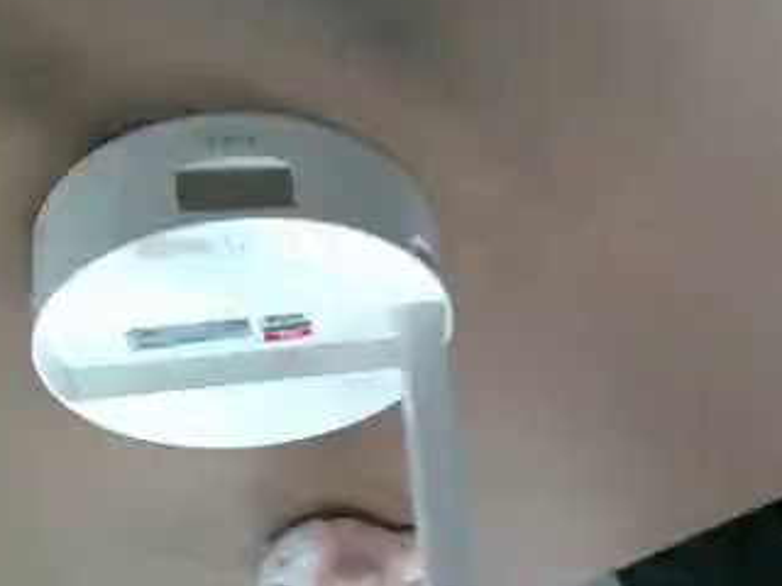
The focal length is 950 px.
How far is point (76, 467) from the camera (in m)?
0.38
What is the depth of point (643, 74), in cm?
26.6
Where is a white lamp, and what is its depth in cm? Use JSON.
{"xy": [243, 296], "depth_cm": 25.4}
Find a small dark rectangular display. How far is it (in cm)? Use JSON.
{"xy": [255, 186], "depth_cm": 23.3}
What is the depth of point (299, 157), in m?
0.24
